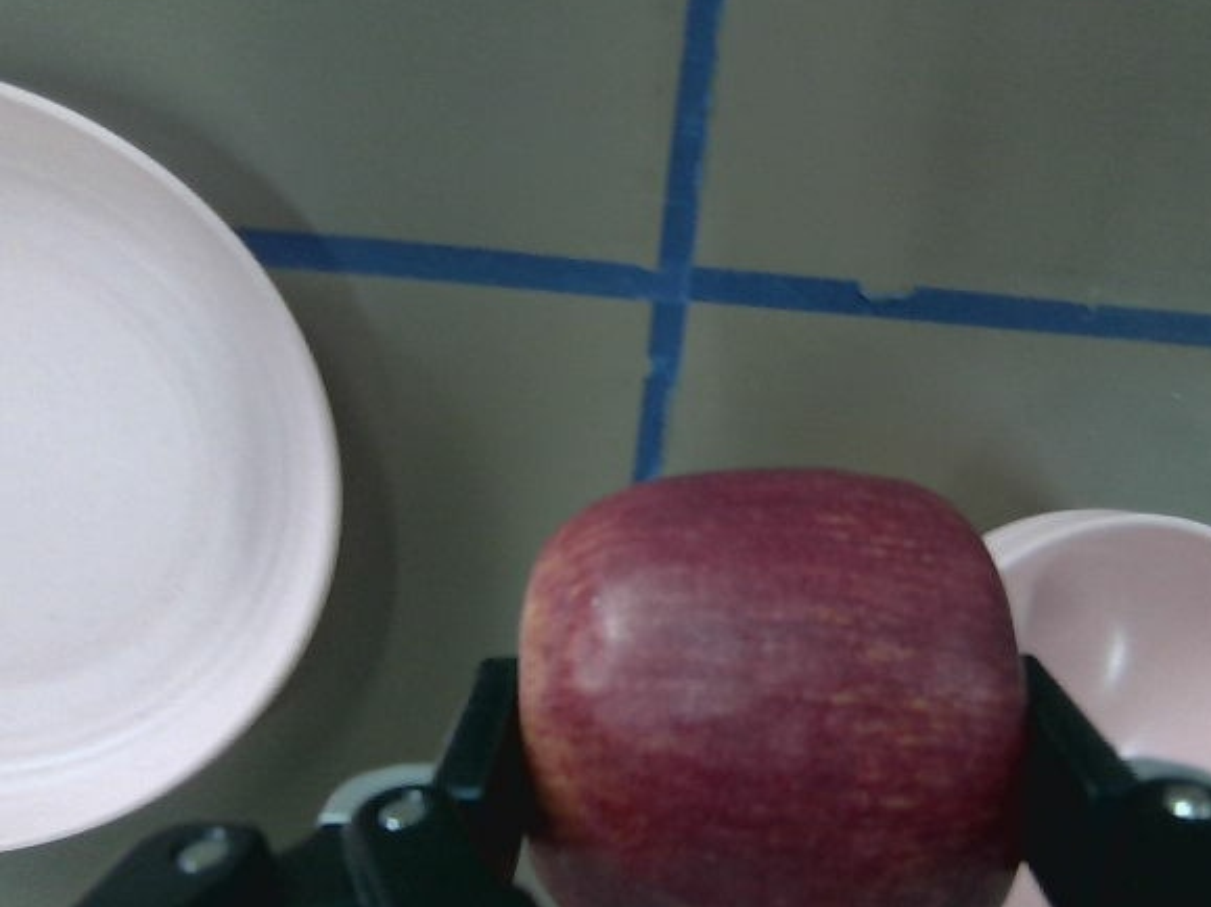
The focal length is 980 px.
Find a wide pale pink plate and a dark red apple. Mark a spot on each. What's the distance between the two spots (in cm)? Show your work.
Wide pale pink plate: pixel (170, 462), depth ≈ 26.1 cm
Dark red apple: pixel (774, 678), depth ≈ 12.3 cm
Gap in the image plane ≈ 15.2 cm
Depth gap = 26.1 - 12.3 = 13.8 cm
Distance = sqrt(gap in the image plane^2 + depth gap^2) = sqrt(15.2^2 + 13.8^2) = 20.5 cm
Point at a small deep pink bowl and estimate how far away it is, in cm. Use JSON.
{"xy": [1168, 630], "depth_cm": 29.3}
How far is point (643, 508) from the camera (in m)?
0.143
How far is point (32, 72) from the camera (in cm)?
24.0
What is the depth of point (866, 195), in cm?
27.6
